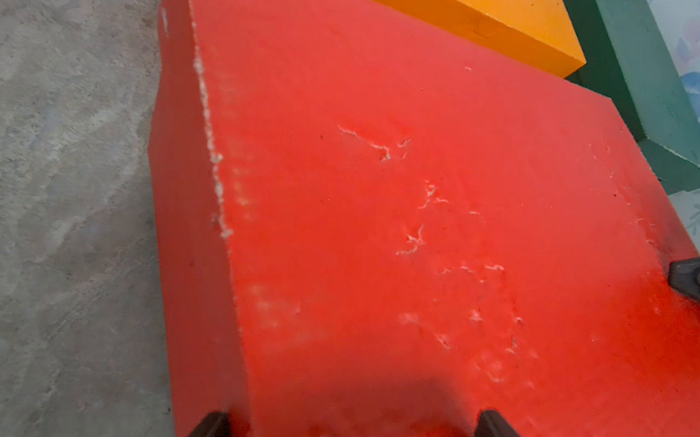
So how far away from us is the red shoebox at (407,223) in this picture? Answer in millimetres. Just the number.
118

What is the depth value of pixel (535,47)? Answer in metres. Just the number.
0.294

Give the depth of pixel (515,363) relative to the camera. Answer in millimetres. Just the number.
120

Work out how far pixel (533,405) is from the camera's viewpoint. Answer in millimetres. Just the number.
117

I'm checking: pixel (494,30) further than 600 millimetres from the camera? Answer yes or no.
No

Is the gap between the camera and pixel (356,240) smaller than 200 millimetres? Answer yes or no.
Yes

